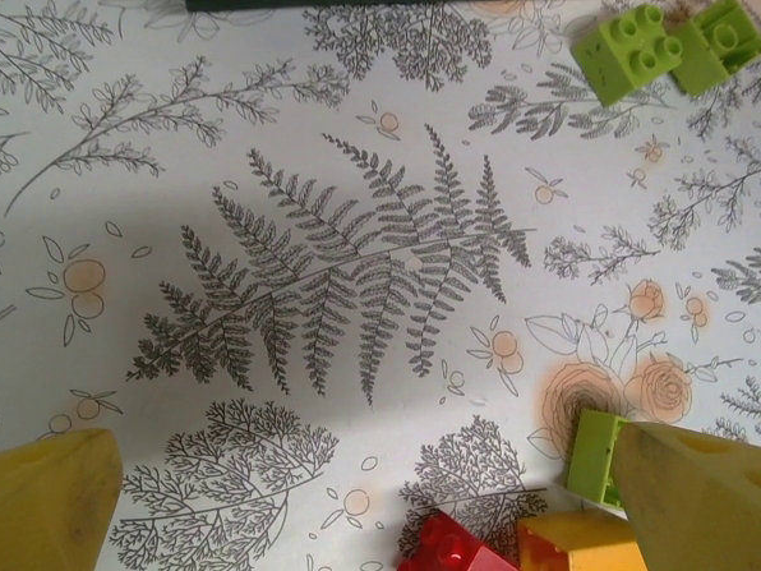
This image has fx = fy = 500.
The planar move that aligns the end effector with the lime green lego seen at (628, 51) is 11.4 cm to the right and 6.3 cm up.
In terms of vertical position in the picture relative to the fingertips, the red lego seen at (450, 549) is further down.
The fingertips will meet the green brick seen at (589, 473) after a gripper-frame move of 8.5 cm to the right, 7.8 cm down and 6.3 cm forward.
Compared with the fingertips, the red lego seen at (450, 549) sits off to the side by 2.8 cm to the right.
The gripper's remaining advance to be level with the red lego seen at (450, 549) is 3.3 cm.
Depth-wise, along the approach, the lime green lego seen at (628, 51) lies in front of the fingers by 16.1 cm.
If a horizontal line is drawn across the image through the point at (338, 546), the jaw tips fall above it.
